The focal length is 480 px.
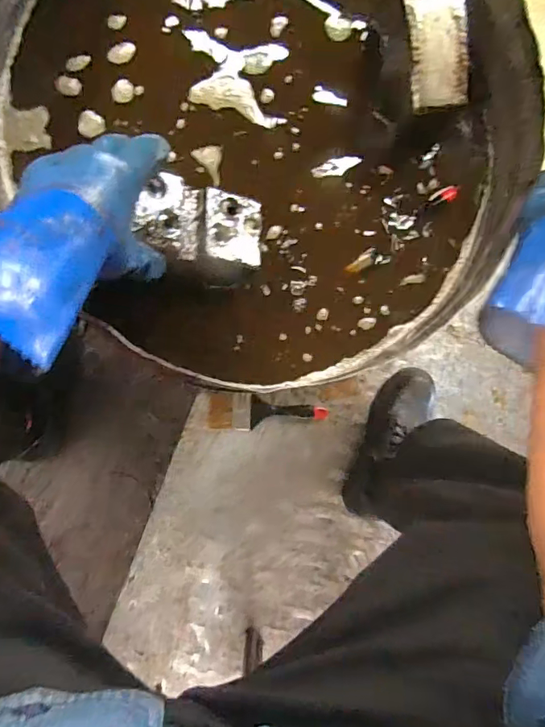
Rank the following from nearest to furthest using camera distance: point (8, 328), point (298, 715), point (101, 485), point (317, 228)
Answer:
point (8, 328) → point (298, 715) → point (317, 228) → point (101, 485)

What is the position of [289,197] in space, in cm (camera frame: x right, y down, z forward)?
(1.9, -19.2, 56.3)

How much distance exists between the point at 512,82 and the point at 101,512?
821mm

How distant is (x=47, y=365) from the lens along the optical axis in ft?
0.95

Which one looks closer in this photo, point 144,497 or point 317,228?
point 317,228

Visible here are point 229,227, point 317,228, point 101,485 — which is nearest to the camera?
point 229,227

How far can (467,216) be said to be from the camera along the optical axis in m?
0.60

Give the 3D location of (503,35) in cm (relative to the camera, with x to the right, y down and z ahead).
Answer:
(26.1, -37.0, 56.1)

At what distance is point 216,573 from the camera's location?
793mm

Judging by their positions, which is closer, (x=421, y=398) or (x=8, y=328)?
(x=8, y=328)

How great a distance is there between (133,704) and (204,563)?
57.7 centimetres

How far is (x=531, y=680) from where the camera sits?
26.1 cm

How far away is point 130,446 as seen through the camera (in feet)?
2.59

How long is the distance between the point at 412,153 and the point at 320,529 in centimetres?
61.3

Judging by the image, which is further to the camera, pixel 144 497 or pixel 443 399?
pixel 443 399

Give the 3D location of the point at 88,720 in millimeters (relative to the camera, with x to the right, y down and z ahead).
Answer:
(-90, 174, 223)

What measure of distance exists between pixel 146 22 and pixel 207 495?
0.65 meters

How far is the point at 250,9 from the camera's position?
572mm

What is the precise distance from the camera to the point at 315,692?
0.39m

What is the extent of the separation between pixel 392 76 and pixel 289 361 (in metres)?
0.36

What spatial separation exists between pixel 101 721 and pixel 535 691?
0.23 metres

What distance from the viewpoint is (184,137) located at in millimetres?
540

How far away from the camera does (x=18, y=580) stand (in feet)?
1.19
